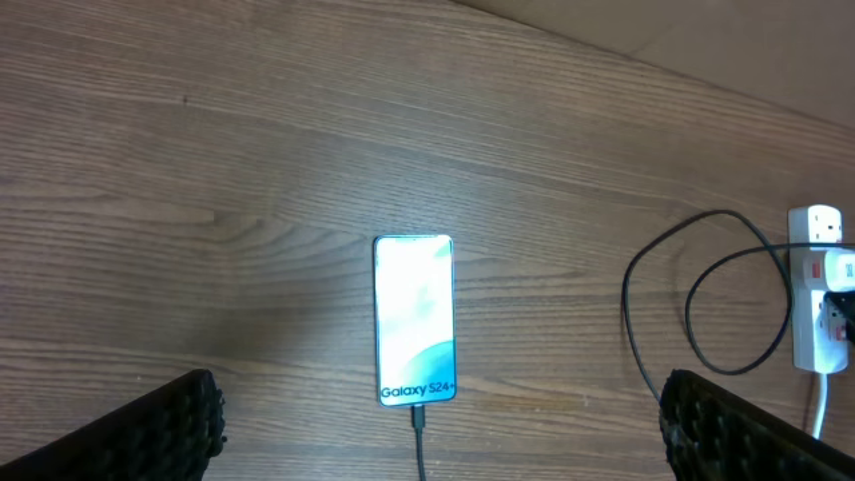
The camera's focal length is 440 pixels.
Q: Please tell me the depth of the phone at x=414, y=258 as seen from the camera. [centimeters]
A: 41.1
Q: Operator check: the phone left or right of TCP?
A: left
